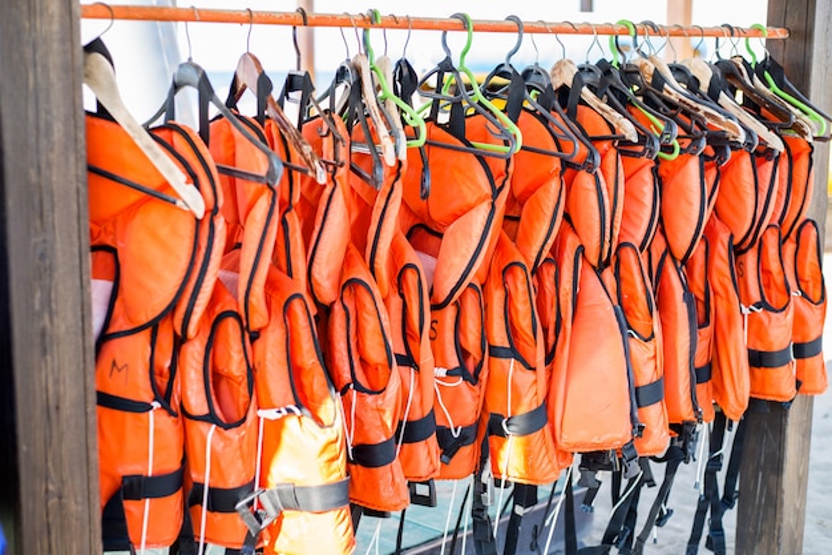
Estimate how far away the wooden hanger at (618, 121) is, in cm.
192.7
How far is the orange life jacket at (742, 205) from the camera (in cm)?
211.1
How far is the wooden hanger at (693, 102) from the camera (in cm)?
201.4
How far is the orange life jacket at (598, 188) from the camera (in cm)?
185.5
